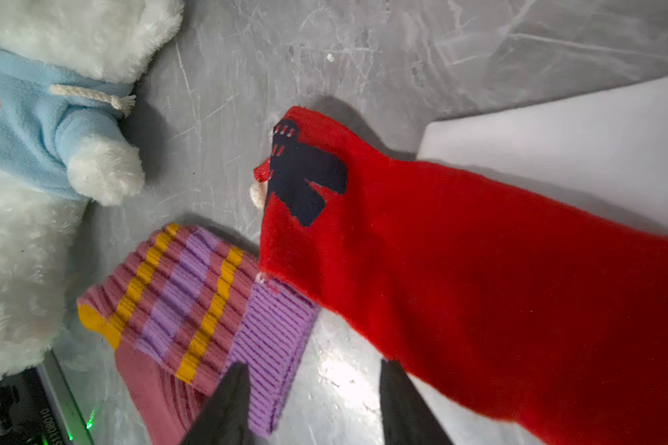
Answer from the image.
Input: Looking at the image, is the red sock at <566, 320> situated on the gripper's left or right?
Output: right
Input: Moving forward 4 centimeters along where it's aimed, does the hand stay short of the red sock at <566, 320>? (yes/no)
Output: No.
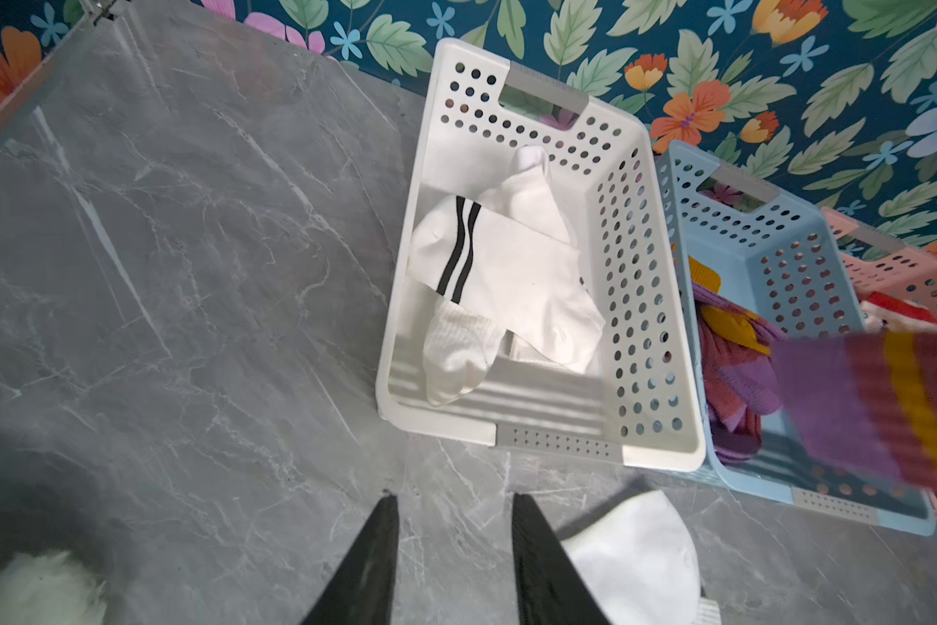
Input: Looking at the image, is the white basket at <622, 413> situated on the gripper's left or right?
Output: right
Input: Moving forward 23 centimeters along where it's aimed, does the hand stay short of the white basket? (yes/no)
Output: No.
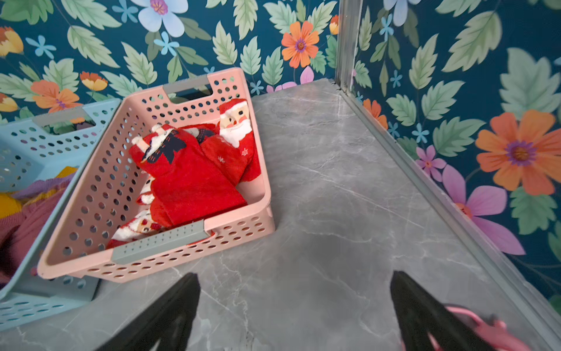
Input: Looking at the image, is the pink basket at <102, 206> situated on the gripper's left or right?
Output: left
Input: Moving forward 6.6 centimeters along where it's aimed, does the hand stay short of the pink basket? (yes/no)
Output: Yes.
